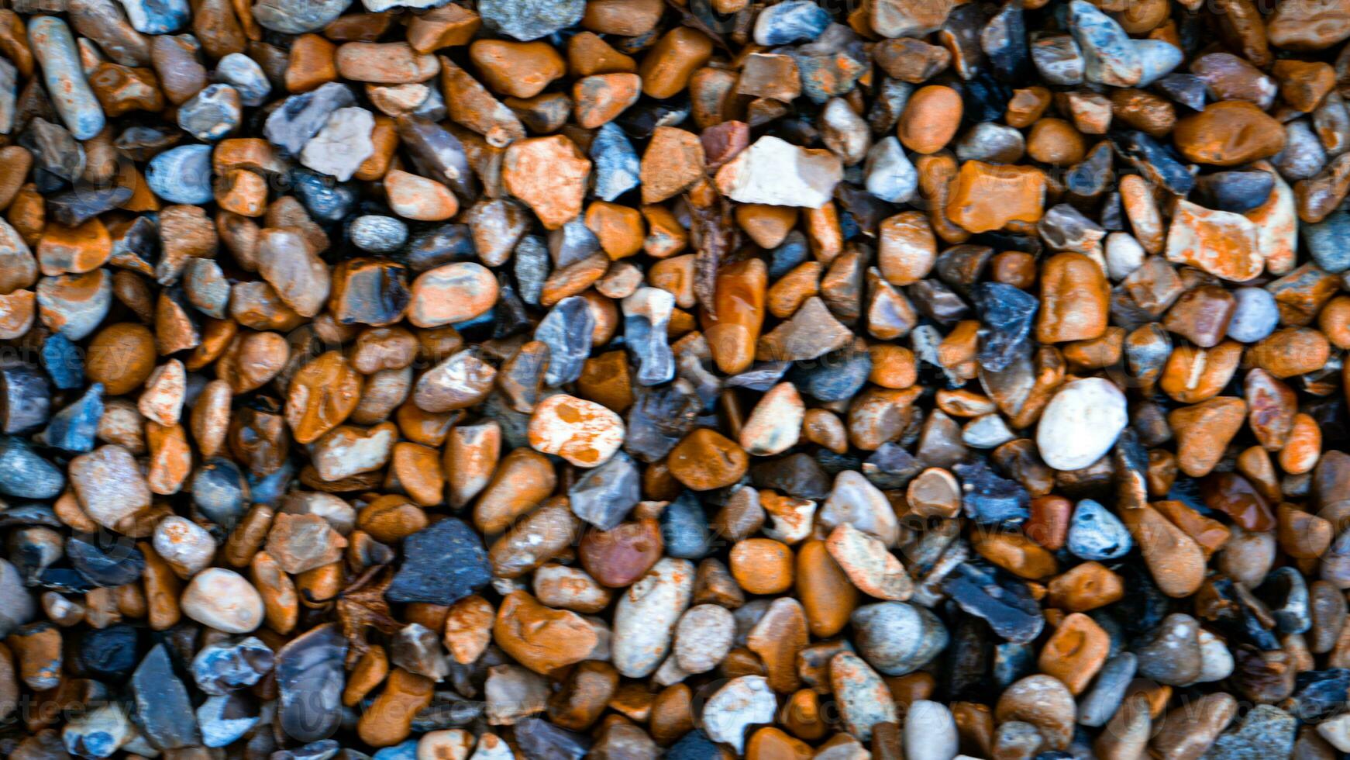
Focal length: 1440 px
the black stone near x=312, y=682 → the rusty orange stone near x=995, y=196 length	21.3 cm
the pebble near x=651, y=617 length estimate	3.3 cm
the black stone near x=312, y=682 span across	1.6 cm
